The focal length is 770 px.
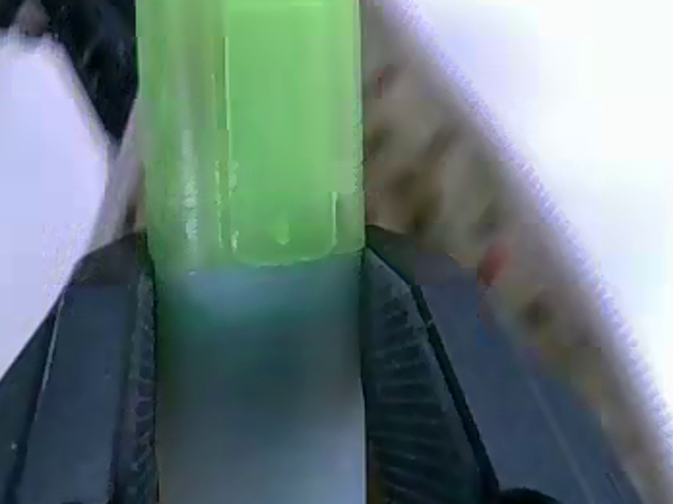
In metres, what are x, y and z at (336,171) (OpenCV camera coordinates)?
(0.000, -0.009, 0.087)

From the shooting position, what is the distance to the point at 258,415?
0.09 m

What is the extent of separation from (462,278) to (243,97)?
30mm

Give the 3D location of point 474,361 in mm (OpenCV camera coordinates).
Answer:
(11, 9, 68)

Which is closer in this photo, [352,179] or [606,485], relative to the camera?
[606,485]

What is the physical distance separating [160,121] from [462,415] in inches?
1.79

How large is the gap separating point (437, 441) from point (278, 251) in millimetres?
29

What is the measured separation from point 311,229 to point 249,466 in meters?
0.03

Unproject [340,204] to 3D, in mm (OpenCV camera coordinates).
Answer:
(0, -5, 88)

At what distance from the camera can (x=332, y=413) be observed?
9.2 cm

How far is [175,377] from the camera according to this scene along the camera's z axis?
87 mm

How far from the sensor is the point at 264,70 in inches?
3.26

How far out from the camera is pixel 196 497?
90 millimetres

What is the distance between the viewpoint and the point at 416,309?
0.249 feet

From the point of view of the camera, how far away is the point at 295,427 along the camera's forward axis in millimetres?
91

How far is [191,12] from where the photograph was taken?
0.08 m

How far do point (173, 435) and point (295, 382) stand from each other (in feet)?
0.05

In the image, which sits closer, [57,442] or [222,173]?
[57,442]

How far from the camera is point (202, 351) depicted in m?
0.09

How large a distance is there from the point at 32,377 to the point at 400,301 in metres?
0.04

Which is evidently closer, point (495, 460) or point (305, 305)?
point (495, 460)
